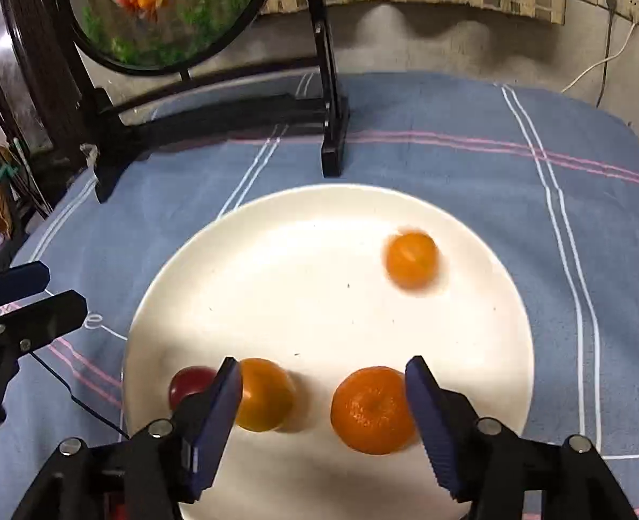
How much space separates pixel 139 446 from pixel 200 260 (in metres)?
0.19

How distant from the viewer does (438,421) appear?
7.9cm

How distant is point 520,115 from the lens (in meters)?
0.32

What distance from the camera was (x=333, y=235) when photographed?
0.824 ft

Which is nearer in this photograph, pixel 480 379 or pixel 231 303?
pixel 480 379

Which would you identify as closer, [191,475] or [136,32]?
[191,475]

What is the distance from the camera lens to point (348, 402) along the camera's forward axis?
0.479 feet

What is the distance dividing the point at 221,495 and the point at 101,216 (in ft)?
1.23

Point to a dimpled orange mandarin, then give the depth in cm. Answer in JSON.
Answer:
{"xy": [371, 409], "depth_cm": 13.9}

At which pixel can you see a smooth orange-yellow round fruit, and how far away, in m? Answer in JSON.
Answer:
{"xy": [263, 393], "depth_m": 0.145}

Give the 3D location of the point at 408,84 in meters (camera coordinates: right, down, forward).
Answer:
(0.125, -0.252, 0.412)

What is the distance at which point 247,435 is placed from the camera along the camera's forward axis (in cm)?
17.3

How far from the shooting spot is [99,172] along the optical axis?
0.39 m

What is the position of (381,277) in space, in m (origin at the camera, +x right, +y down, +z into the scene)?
(0.043, 0.012, 0.226)

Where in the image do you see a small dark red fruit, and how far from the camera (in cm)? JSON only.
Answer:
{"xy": [191, 383], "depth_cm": 16.1}

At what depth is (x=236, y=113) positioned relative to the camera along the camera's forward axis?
362mm

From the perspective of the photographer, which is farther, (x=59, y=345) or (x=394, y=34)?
(x=394, y=34)

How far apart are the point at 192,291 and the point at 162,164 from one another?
261 mm

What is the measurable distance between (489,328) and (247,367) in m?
0.14

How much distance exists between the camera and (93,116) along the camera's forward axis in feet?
1.18
